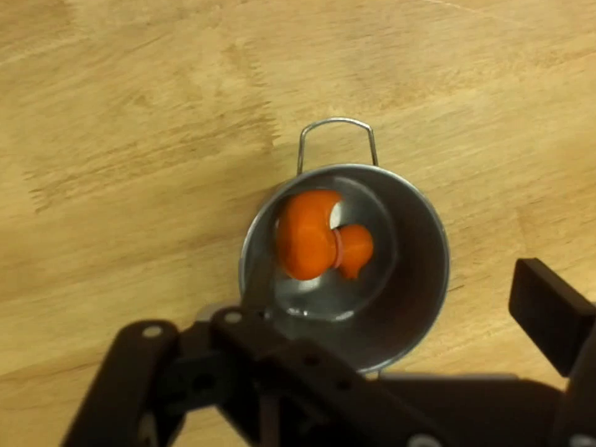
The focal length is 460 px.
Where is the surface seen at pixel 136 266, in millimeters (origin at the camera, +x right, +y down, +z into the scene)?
(-89, 23, 253)

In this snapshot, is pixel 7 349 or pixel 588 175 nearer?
pixel 7 349

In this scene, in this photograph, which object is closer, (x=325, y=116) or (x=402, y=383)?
(x=402, y=383)

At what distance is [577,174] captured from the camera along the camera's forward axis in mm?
279

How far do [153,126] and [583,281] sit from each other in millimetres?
279

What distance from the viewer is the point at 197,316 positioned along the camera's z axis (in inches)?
10.18

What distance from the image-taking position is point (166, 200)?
0.822ft

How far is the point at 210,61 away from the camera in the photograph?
0.803 ft

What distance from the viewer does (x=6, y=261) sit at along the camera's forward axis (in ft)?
0.80

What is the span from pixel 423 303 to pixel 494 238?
0.284ft

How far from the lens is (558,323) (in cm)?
13.0

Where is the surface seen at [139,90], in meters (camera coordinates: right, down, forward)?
(-0.083, -0.070, 0.242)

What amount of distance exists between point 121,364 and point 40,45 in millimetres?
204

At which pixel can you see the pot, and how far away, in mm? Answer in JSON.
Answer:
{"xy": [418, 267], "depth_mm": 234}

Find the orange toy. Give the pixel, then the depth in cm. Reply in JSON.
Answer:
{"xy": [308, 239], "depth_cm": 21.8}

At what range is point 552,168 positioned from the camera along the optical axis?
0.909 feet

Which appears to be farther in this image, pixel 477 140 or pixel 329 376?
pixel 477 140

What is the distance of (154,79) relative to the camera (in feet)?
0.80

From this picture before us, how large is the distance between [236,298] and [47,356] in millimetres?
107
